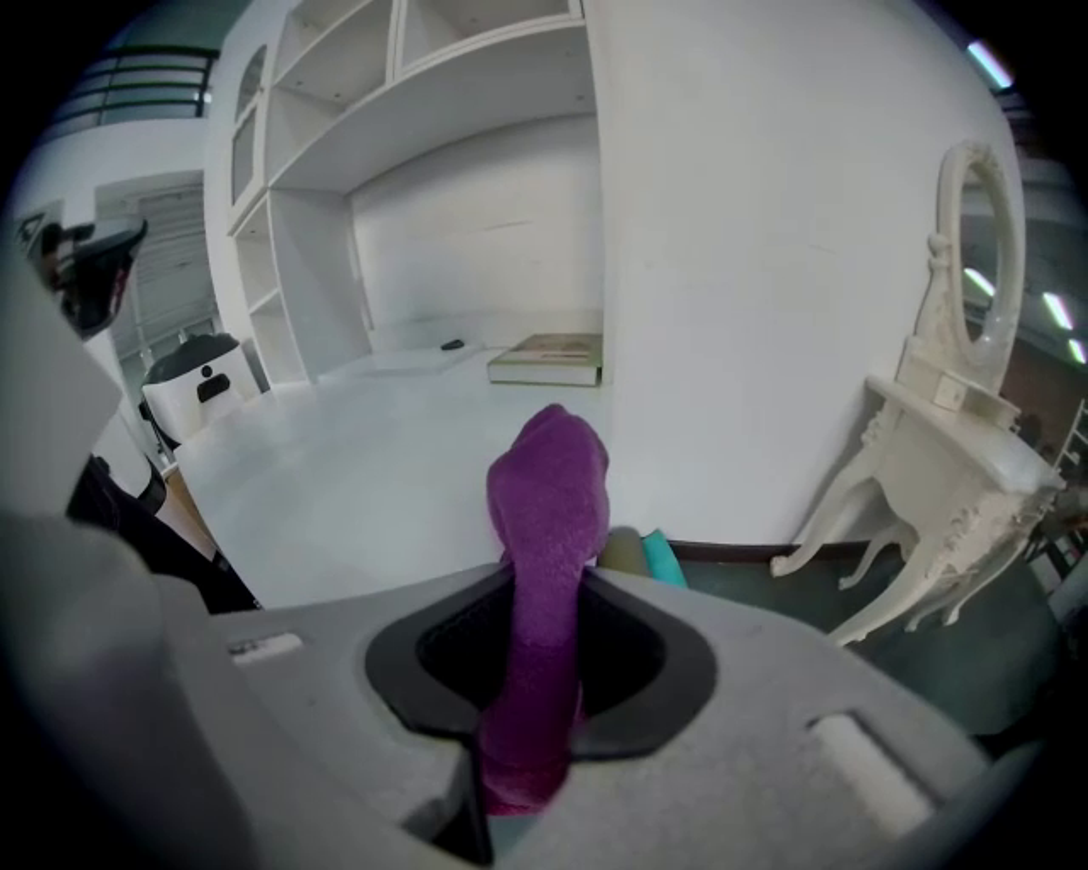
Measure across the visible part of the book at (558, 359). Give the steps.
Actual span ≈ 15.1 cm
Edge pixels: (495, 359), (600, 359)
Span in the image = 600 − 495 = 105 px
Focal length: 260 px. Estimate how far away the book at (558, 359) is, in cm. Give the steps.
Depth = focal length × actual span ÷ span in the image = 260 × 15.1 ÷ 105 = 37.4 cm
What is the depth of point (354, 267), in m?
0.55
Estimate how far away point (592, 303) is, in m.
0.51
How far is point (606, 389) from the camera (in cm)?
32.1
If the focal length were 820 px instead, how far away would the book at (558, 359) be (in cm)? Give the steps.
Depth = focal length × actual span ÷ span in the image = 820 × 15.1 ÷ 105 = 117.9 cm
